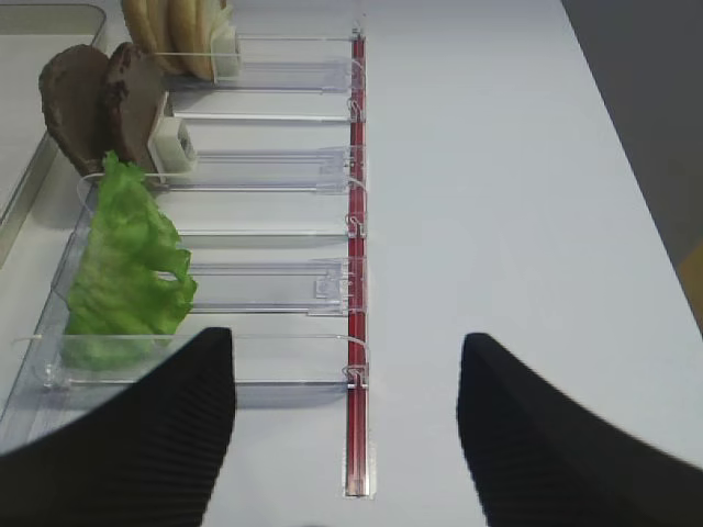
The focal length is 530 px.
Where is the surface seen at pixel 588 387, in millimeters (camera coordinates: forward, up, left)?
(298, -77, -129)

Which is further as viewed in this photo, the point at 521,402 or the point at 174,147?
the point at 174,147

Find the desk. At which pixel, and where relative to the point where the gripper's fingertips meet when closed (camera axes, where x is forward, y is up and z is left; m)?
(516, 198), offset (0.256, 0.060, -0.115)

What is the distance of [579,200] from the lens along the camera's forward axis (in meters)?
0.378

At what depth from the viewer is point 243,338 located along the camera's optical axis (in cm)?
31.5

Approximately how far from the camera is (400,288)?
335mm

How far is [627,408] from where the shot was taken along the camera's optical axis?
0.952ft

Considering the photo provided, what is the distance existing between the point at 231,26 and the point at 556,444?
41.9 cm

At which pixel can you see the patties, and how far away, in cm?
(109, 104), 31.2 cm

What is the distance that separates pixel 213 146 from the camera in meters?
0.410

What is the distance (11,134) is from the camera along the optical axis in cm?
41.5

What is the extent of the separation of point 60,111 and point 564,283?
31.9 centimetres

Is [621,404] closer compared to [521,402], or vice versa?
[521,402]

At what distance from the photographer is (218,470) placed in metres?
0.111

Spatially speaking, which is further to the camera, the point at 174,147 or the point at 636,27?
the point at 636,27

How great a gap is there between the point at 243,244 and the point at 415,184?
0.129 metres

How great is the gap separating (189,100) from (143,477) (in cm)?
41.4

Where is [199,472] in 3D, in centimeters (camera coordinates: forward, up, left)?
(9.9, -4.1, 2.8)

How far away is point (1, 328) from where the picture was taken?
1.049ft
